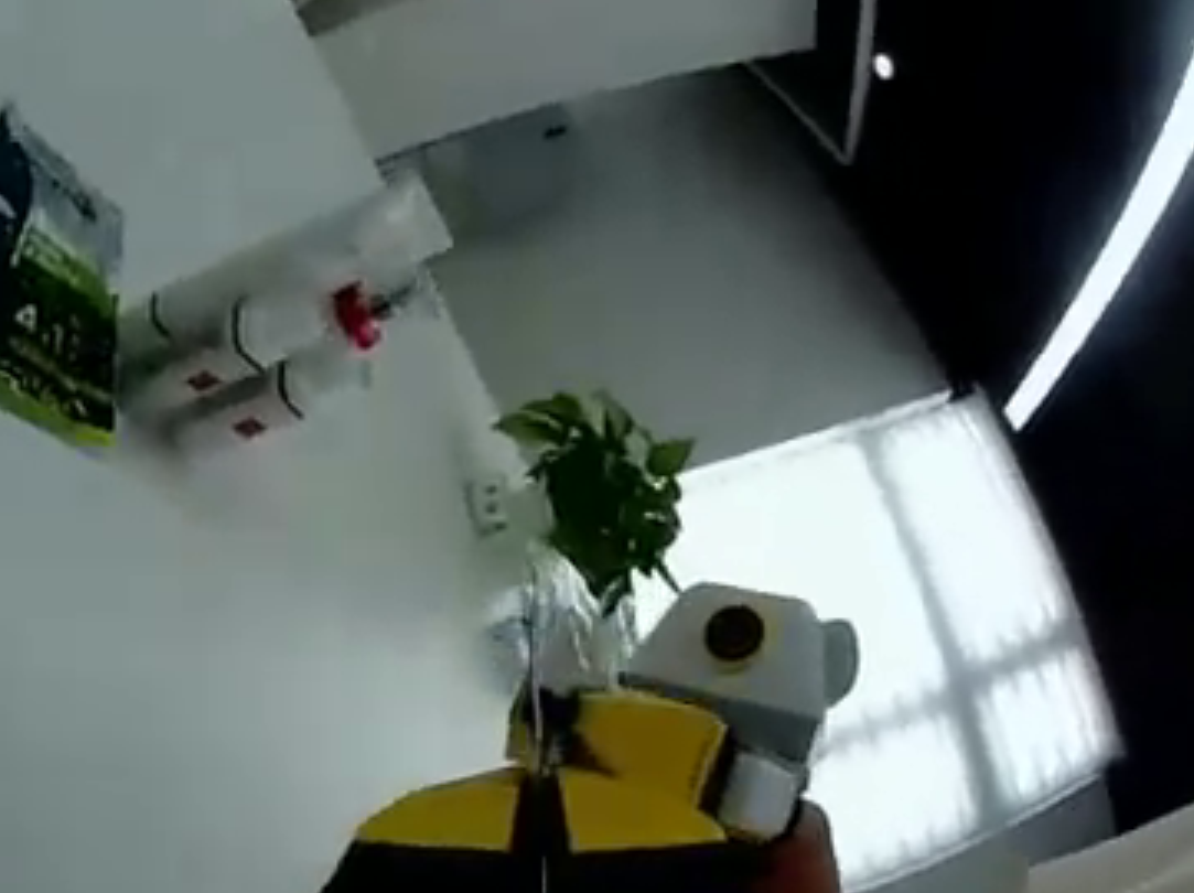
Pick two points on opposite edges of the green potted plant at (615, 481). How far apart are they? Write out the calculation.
Real span ≈ 35.7 cm
Edges: (576, 391), (657, 575)
Span in the image = √((657 − 576)² + (575 − 391)²) = 201 px
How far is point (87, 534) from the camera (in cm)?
26.7
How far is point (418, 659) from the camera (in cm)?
66.2
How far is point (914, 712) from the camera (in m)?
2.15
